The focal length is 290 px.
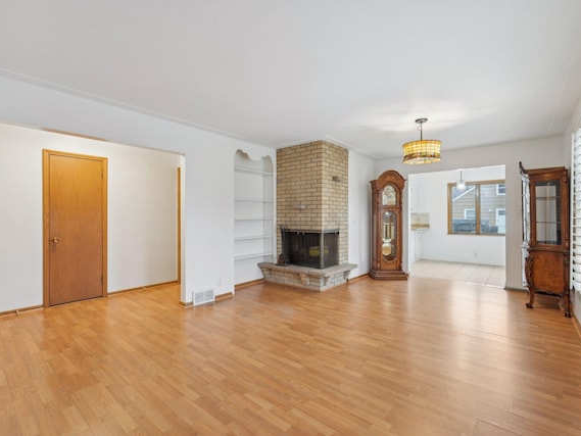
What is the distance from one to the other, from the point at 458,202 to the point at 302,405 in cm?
786

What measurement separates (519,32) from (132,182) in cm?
530

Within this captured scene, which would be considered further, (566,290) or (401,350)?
(566,290)

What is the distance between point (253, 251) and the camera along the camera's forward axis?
18.6 ft

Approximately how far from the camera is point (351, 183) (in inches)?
238

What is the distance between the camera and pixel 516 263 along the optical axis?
5.16 m

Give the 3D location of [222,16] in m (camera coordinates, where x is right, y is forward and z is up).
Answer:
(-0.45, 1.91, 1.31)

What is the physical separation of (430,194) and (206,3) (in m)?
8.22

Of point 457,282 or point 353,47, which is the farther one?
point 457,282

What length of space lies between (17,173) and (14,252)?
1.06 meters

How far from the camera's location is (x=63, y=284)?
4.25 m

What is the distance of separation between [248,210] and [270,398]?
387 centimetres

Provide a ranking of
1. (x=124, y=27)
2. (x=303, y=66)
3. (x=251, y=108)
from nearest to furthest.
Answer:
1. (x=124, y=27)
2. (x=303, y=66)
3. (x=251, y=108)

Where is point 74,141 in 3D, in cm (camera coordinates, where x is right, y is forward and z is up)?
(-326, 437, 115)

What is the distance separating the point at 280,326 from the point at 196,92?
277 cm

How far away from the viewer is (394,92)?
122 inches

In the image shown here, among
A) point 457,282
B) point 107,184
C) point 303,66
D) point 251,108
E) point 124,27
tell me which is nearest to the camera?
point 124,27

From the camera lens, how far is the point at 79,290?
4390 mm

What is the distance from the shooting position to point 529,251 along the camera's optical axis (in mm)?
4228

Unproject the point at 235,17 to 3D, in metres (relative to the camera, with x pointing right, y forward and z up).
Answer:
(-0.36, 1.93, 1.31)

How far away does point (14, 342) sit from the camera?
2.96m

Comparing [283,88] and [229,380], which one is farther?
[283,88]

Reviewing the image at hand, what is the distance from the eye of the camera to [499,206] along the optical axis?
7.59 metres
